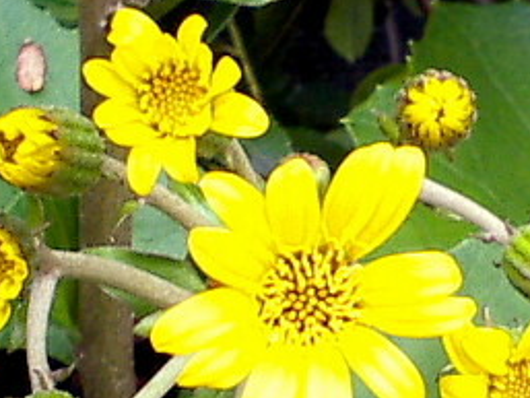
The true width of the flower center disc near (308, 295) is 1.6 centimeters.
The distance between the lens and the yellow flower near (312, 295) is 34.7 centimeters.
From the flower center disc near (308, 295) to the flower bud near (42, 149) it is 4.8 centimeters.
